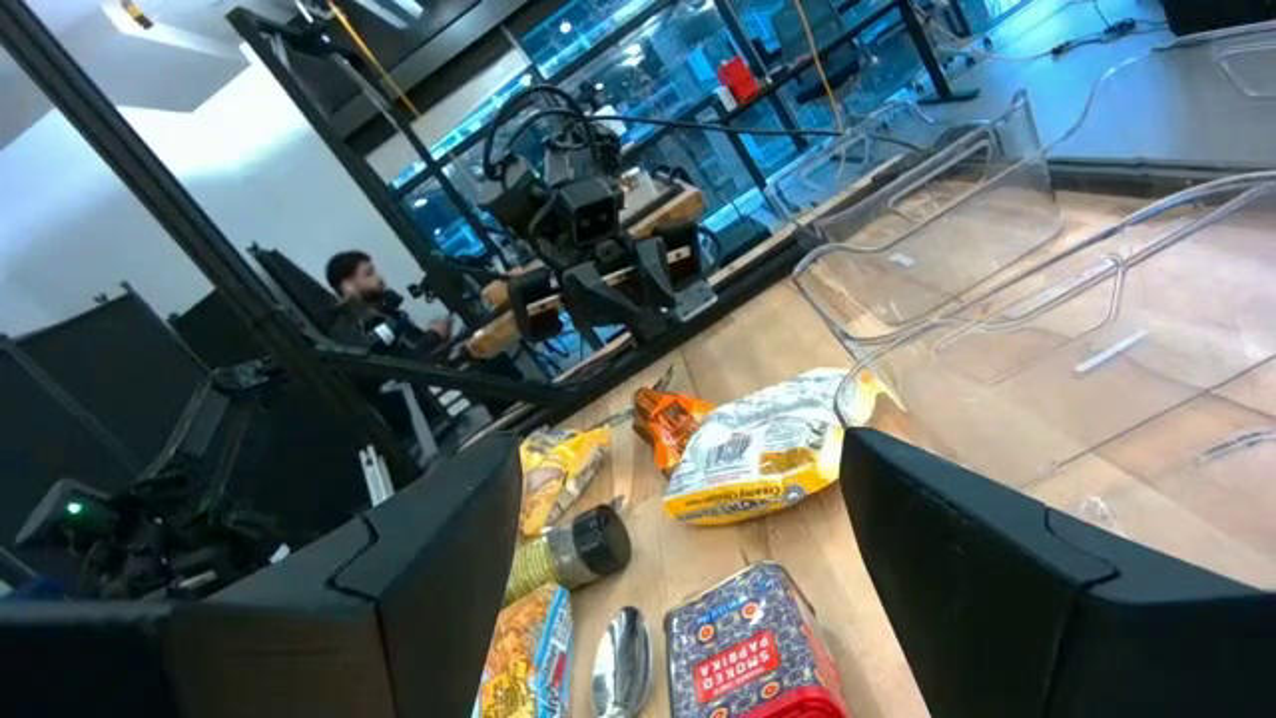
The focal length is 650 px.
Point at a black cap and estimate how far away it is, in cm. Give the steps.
Pixel: (601, 537)
Endpoints: (587, 511), (617, 572)
Span in the image = sqrt((617 - 587)^2 + (572 - 511)^2) = 68 px
Physical span ≈ 4.5 cm
Depth = focal length * physical span / span in the image = 650 * 4.5 / 68 = 43.0 cm
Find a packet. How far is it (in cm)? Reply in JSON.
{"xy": [760, 461], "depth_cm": 38.8}
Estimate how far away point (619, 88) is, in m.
3.843
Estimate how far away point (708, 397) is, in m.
0.605
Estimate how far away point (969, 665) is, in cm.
7.6
